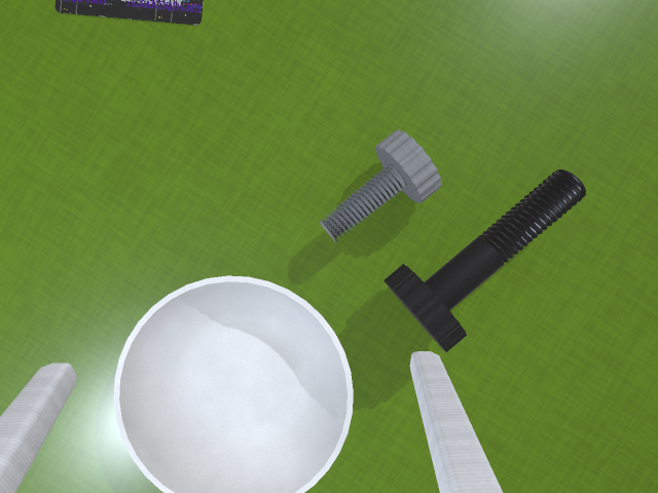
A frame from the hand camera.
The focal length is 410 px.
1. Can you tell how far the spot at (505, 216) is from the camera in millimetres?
approx. 213 millimetres
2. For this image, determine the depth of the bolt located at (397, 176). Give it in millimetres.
approx. 215 millimetres
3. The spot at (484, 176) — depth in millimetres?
approx. 238 millimetres
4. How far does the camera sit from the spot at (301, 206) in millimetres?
approx. 241 millimetres
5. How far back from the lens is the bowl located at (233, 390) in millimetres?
approx. 238 millimetres
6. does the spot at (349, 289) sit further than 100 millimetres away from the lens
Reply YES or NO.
YES
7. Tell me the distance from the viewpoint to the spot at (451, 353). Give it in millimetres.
approx. 240 millimetres
